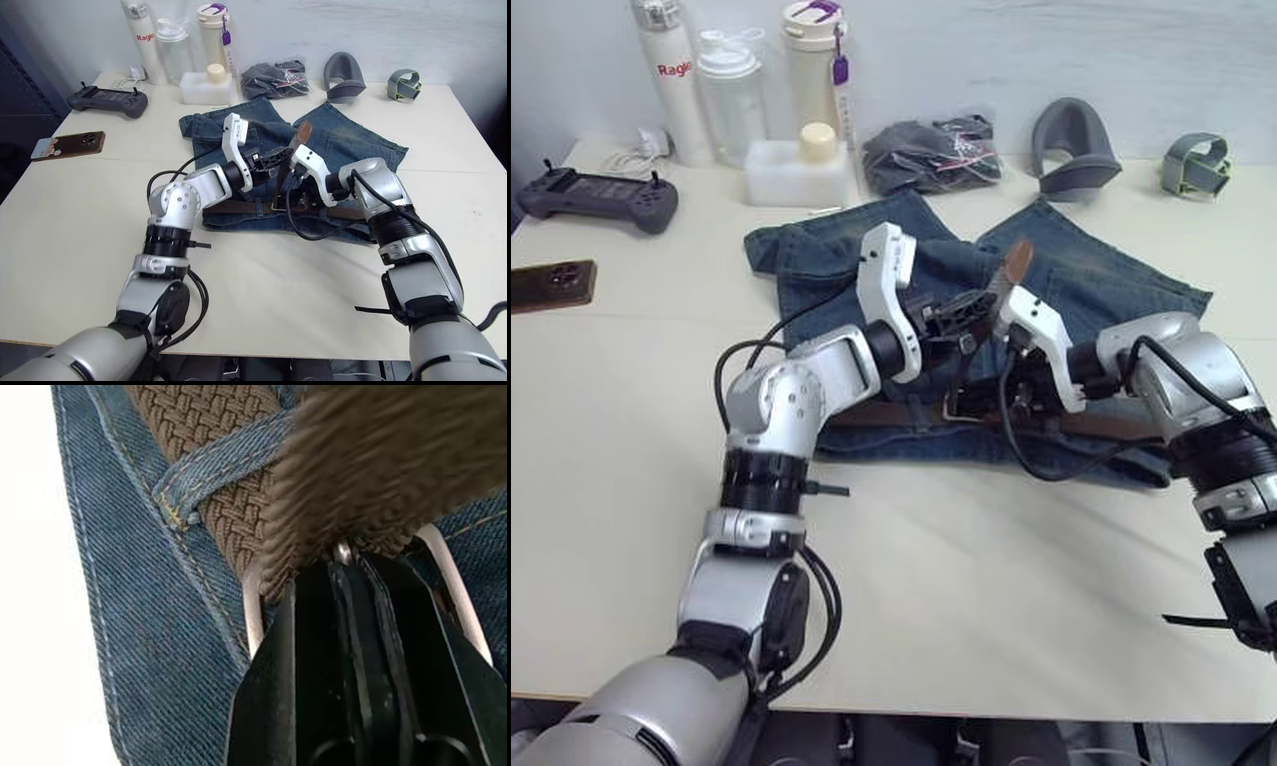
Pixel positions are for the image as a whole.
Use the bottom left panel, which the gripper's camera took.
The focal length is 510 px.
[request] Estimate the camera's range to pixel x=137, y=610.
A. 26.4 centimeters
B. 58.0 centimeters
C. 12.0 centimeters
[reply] C
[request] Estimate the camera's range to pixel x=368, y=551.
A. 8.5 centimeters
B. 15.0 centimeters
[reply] A
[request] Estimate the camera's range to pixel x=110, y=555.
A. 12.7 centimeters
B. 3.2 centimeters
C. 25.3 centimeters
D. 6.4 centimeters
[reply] A
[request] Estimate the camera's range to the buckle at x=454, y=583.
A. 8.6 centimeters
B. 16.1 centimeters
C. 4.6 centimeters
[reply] A
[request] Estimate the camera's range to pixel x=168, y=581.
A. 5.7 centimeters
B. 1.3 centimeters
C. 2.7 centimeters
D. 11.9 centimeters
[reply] D
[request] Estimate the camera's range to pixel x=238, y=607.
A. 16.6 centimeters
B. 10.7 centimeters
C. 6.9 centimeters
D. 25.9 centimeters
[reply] B
